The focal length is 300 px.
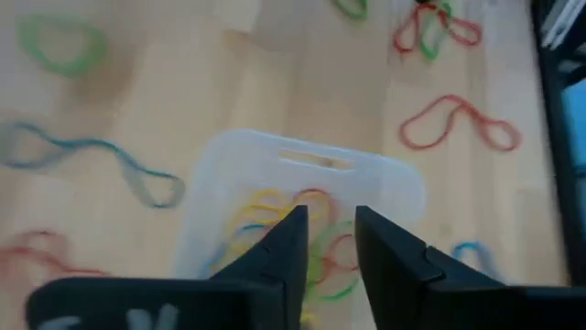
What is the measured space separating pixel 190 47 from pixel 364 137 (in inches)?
7.10

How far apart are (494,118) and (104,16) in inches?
15.45

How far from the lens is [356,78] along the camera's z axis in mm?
292

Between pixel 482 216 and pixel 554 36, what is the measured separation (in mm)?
255

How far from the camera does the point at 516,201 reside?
28.4 centimetres

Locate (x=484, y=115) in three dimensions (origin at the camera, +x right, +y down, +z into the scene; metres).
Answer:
(0.197, -0.054, 0.307)

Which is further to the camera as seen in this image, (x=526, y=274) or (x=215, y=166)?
(x=526, y=274)

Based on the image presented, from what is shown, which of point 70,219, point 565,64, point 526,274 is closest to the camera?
point 70,219

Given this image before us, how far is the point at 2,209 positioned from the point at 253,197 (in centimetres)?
17.7

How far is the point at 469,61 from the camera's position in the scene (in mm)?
324

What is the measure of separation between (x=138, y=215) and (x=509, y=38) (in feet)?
1.42

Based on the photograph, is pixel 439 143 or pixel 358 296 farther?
pixel 439 143

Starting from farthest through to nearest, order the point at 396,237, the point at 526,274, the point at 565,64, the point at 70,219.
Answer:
the point at 565,64
the point at 526,274
the point at 70,219
the point at 396,237

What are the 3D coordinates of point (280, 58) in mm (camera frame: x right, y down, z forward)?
(-14, -105, 283)

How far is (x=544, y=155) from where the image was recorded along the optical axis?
30.6 centimetres

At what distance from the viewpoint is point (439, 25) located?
33.1 centimetres

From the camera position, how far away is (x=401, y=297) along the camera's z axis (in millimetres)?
66

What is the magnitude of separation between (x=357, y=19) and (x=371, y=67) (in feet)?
0.19

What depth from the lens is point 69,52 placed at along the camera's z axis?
0.25m

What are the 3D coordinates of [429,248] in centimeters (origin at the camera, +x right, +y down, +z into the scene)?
(3.3, 2.0, 7.2)

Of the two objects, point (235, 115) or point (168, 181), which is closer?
point (168, 181)

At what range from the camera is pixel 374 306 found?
85 millimetres

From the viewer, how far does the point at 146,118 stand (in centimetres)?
24.5
